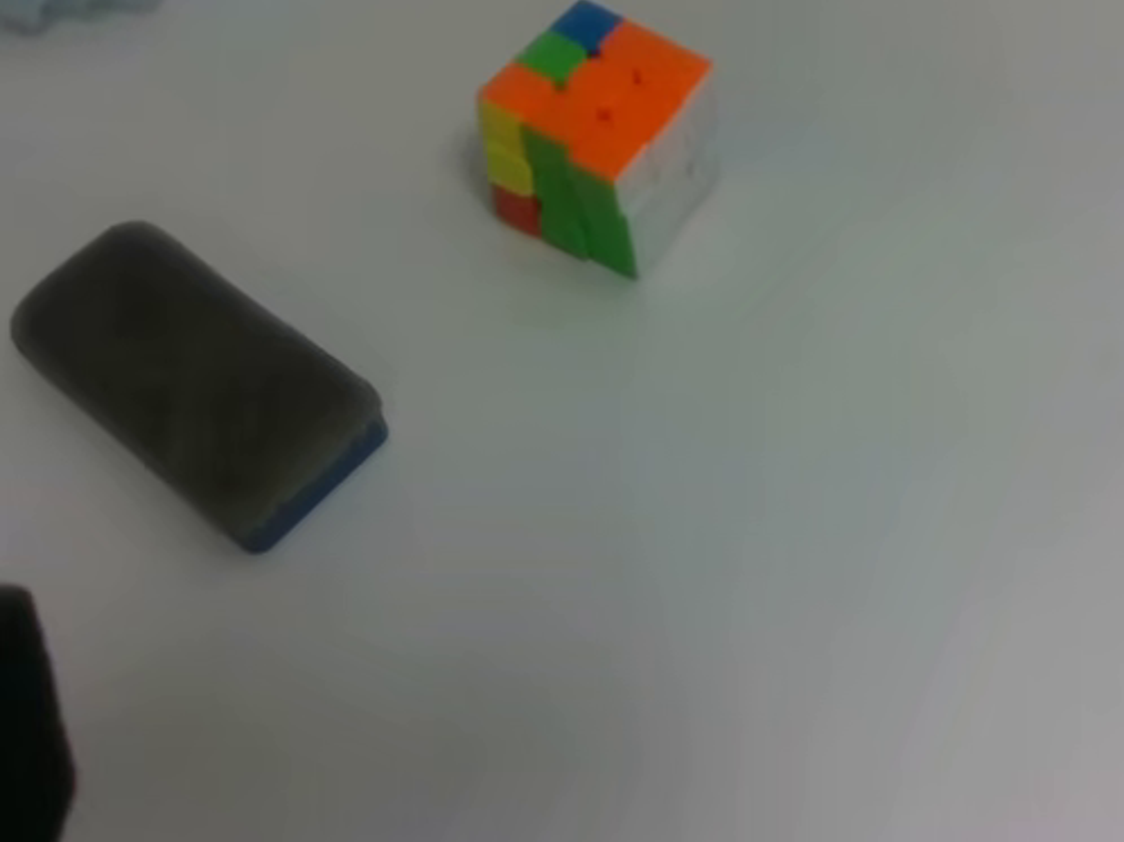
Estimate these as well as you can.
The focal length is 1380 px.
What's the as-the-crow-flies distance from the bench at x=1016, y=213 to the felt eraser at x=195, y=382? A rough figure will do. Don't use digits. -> Twenty-seven centimetres.
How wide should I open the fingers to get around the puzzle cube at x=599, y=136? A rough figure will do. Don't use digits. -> Eight centimetres.
